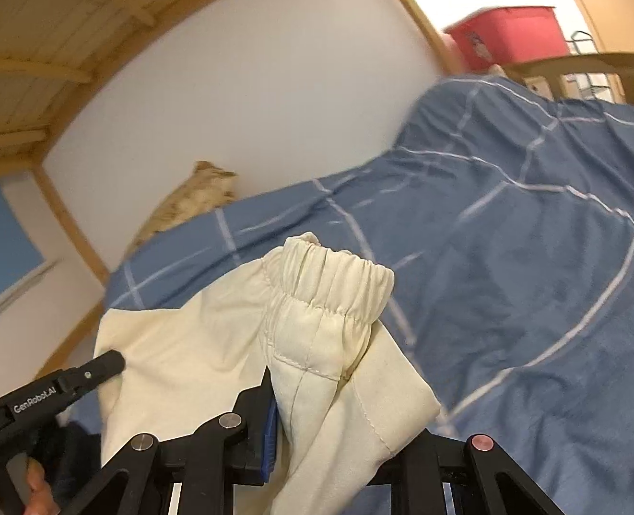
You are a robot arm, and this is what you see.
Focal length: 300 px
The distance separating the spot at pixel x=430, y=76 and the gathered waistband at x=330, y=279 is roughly 51.0 inches.
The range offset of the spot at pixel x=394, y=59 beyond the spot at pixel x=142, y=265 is 8.3 inches.
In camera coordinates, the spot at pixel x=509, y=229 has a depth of 13.4 inches.
